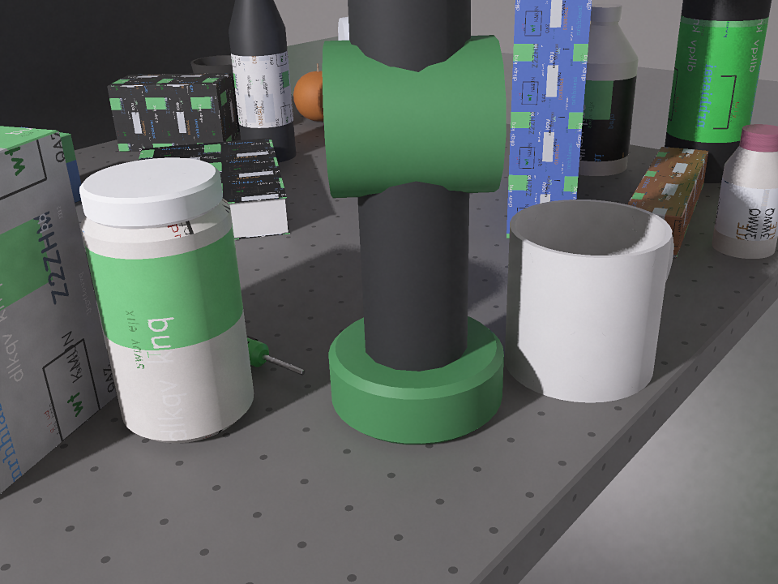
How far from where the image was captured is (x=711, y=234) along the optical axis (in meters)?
0.654

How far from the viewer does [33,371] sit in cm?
39.7

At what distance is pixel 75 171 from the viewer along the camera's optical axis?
766 mm

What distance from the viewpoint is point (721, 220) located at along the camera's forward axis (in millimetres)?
612

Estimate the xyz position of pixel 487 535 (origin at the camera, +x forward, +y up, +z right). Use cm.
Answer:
(35.2, -10.8, 4.4)

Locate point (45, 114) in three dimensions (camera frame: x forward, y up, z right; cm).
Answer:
(100.8, 22.6, -43.7)

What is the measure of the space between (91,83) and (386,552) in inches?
35.02

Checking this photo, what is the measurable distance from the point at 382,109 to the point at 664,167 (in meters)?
0.439

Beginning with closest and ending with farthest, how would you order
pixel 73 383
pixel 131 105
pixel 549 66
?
pixel 73 383, pixel 549 66, pixel 131 105

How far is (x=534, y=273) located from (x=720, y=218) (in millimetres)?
265

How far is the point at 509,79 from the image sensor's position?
497.3 cm

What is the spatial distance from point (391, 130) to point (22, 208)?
0.181 meters

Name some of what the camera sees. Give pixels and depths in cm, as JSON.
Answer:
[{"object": "jar", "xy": [168, 296], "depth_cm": 37.7}, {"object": "bottle", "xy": [607, 95], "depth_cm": 76.2}]

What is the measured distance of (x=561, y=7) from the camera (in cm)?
57.2

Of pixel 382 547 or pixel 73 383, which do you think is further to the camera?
pixel 73 383

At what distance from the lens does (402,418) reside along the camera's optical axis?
15.79 inches

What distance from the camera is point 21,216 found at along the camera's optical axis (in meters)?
0.377

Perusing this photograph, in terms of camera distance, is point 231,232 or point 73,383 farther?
point 73,383
